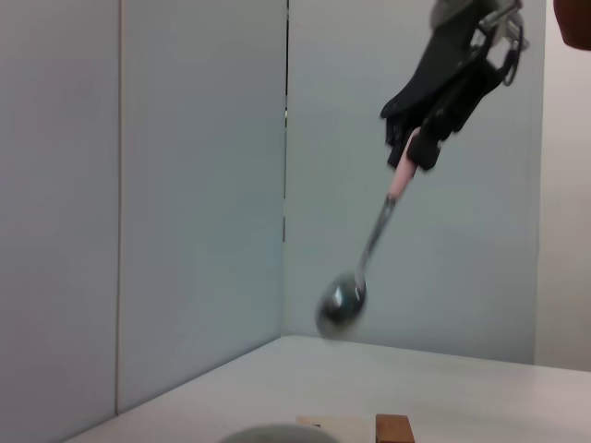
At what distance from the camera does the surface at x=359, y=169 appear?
Depth: 36.9 inches.

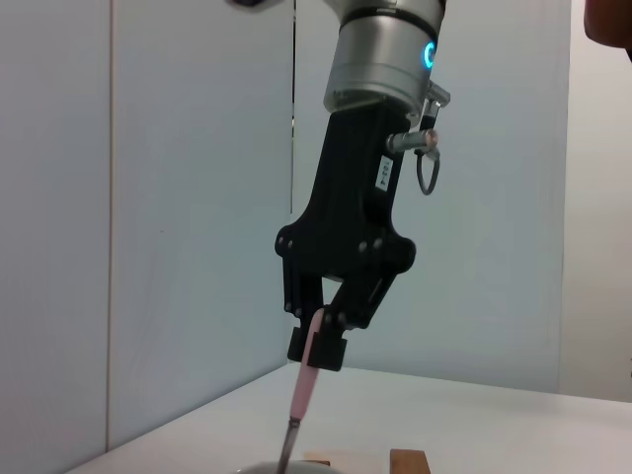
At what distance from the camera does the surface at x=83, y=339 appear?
Depth: 21.7 inches.

